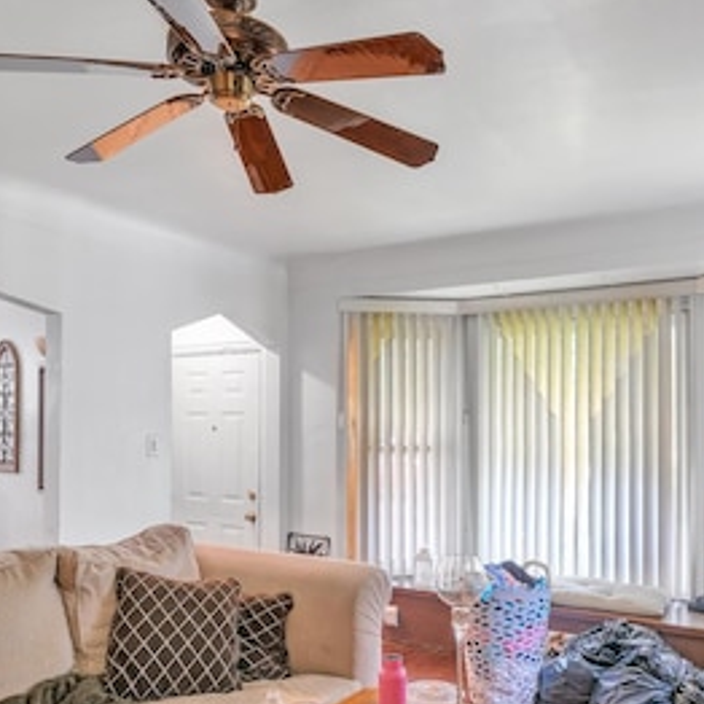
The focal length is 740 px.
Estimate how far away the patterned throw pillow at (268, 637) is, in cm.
274.6
